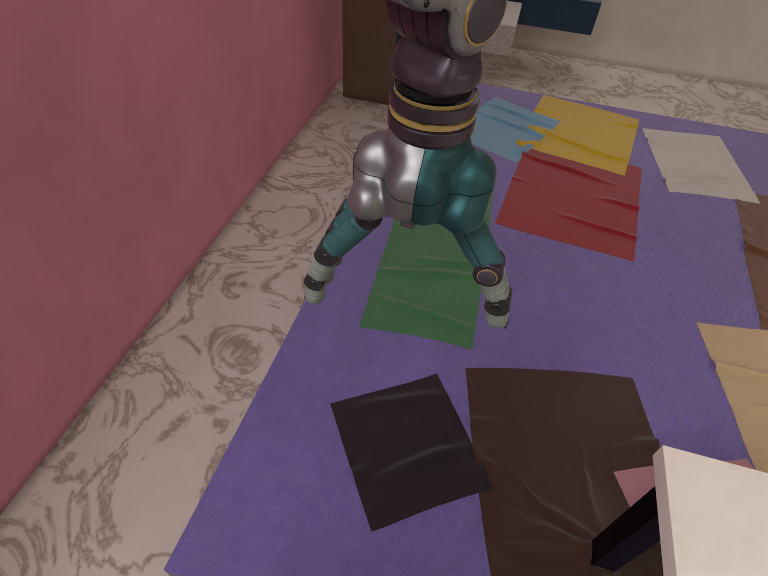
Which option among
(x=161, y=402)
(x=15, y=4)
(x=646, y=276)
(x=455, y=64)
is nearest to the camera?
(x=455, y=64)

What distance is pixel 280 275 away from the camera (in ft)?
6.650

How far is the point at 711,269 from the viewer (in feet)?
5.906

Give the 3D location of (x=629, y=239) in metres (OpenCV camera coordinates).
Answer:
(0.926, -0.183, 1.888)

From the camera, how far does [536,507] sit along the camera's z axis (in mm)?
1191

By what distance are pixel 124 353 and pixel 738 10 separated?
13.213ft

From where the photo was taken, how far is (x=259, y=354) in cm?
176.3

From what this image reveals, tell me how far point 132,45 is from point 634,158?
2.048 metres

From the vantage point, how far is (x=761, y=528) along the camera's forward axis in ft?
2.428

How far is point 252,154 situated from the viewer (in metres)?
2.294

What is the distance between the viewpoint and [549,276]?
5.685 ft

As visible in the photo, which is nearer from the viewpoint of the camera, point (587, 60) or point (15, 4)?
point (15, 4)

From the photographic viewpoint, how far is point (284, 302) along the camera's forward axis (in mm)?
1931

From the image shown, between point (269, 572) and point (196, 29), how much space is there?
1.651 meters

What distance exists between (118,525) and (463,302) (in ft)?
3.874

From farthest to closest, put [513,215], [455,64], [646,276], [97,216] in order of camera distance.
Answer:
1. [513,215]
2. [646,276]
3. [97,216]
4. [455,64]

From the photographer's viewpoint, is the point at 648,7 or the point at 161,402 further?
the point at 648,7

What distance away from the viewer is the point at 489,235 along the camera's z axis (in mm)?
555

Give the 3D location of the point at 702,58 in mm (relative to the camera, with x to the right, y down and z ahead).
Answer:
(2192, -1580, 3445)

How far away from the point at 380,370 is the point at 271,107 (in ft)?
5.010

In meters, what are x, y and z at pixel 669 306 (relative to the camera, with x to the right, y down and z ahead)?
(0.950, 0.062, 1.666)

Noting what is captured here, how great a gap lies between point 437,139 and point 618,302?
4.698ft
